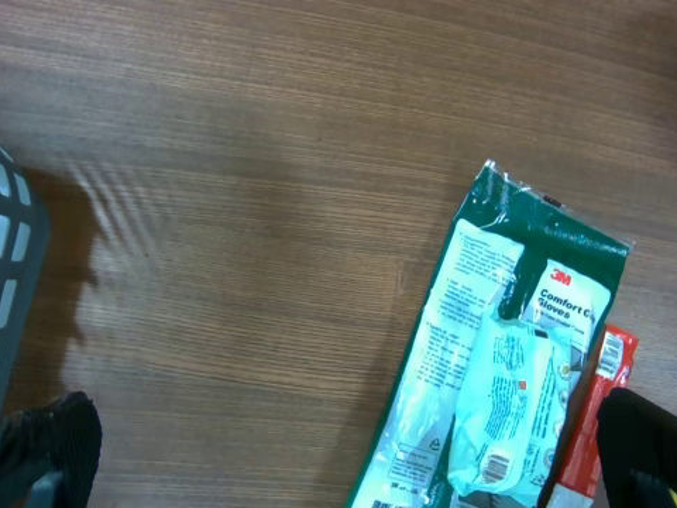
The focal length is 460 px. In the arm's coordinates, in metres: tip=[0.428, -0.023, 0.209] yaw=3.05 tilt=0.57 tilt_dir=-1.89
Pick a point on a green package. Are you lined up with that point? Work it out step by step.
Green package: at (525, 258)
Where the gripper would land: (311, 336)
Error right in the picture ≈ 0.150 m
Error up in the picture ≈ 0.056 m
Picture right, in the arm's axes = (cos(yaw), sin(yaw)) = (cos(3.05), sin(3.05)) = (-0.996, 0.091)
Picture up, in the arm's axes = (-sin(yaw), cos(yaw)) = (-0.091, -0.996)
Move = error right × picture right + error up × picture up = 0.150 × (-0.996, 0.091) + 0.056 × (-0.091, -0.996) = (-0.154, -0.042) m
Goal = tip + move = (0.428, -0.023) + (-0.154, -0.042) = (0.274, -0.065) m
Distance to move = √((-0.154)² + (-0.042)²) = 0.160 m
Lined up (within 0.02 m)? 0.160 ≥ 0.02, so no
